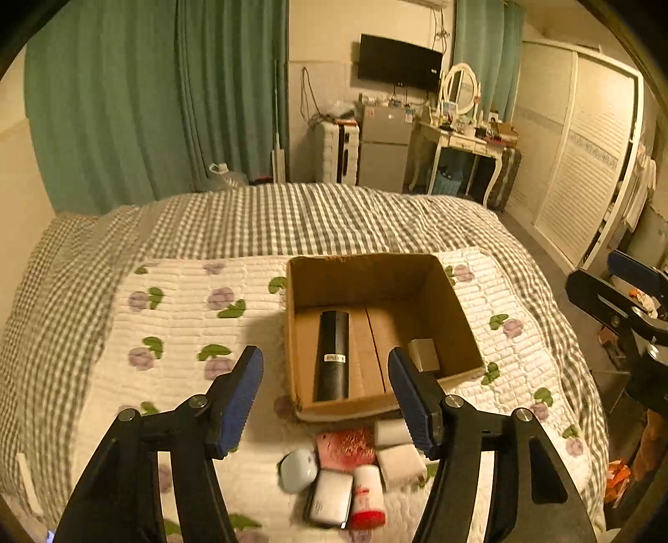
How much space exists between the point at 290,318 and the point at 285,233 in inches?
10.43

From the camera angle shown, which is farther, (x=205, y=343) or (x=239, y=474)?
(x=205, y=343)

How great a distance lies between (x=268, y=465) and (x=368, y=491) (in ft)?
0.39

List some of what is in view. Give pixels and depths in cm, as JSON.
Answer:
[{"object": "black cylinder", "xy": [333, 355], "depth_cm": 34.4}, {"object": "cardboard box", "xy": [459, 309], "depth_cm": 30.0}]

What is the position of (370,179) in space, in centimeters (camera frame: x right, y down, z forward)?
(37.8, -85.7, 192.8)

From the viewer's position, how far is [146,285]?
1.278 feet

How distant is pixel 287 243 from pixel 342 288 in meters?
0.16

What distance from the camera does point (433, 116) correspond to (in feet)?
5.44

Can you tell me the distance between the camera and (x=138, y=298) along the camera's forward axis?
37.1 cm

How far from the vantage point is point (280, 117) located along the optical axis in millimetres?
1826

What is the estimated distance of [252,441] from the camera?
10.41 inches

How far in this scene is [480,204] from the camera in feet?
7.00

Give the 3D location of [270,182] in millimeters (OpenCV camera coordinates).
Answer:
(-497, -969, 2242)

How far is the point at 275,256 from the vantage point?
458 millimetres

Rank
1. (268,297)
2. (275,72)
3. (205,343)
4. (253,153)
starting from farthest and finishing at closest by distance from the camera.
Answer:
(253,153) > (275,72) > (268,297) > (205,343)

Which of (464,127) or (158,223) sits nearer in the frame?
(158,223)

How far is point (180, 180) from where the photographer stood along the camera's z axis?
5.708 ft

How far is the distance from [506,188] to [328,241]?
2452 millimetres
